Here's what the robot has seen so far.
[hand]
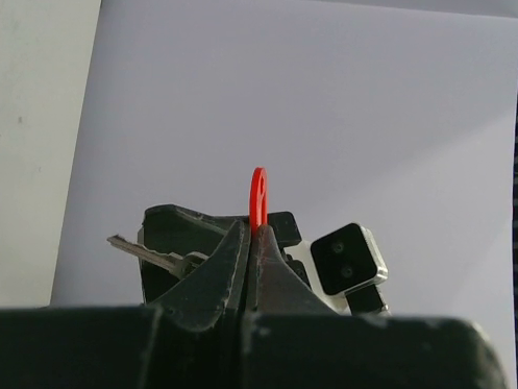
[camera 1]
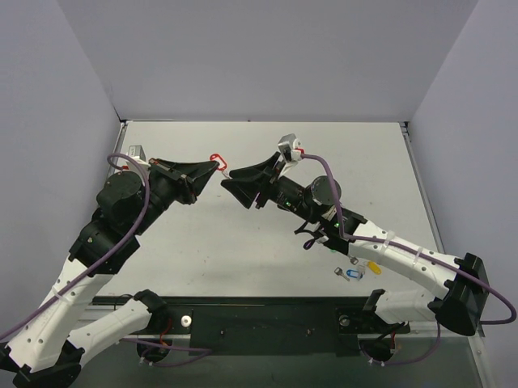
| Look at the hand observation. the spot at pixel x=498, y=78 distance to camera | 0.877 m |
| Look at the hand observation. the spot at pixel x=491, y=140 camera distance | 0.863 m |
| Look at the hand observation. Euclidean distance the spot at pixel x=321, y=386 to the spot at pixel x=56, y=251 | 0.878 m |
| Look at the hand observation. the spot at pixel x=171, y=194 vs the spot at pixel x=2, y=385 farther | the spot at pixel x=171, y=194 |
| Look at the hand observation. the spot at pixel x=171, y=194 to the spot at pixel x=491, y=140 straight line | 0.694 m |
